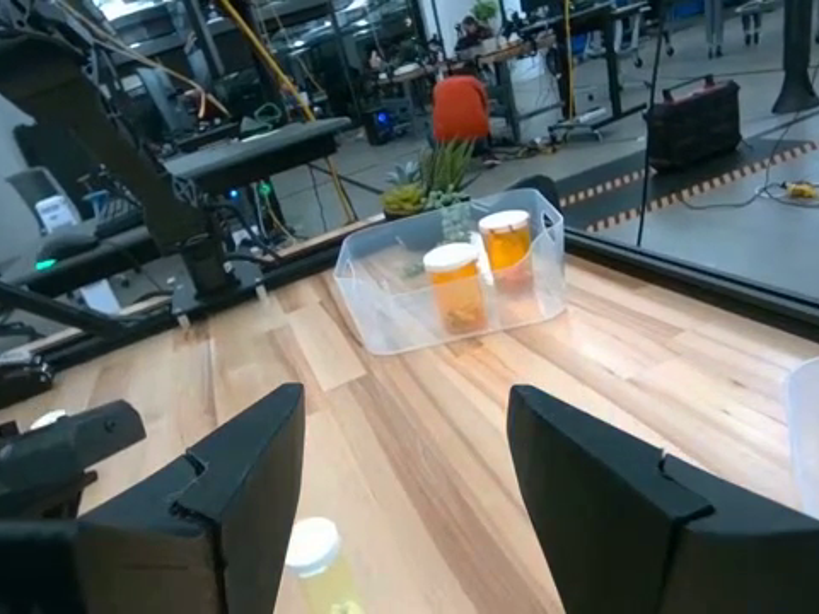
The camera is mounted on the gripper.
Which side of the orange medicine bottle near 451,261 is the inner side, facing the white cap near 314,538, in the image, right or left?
Left
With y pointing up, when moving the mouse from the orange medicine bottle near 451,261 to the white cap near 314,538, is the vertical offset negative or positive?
Negative
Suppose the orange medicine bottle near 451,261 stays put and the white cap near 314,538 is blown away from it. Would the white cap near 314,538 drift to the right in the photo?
No
